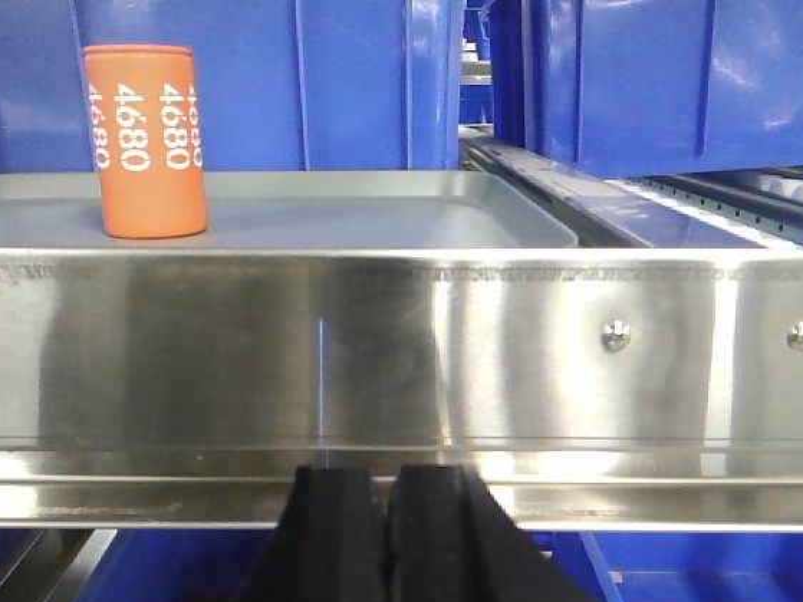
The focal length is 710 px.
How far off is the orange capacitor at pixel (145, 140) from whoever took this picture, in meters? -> 0.300 m
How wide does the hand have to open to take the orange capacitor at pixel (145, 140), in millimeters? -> 43 mm
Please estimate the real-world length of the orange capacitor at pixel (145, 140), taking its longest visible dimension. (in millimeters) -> 79 mm
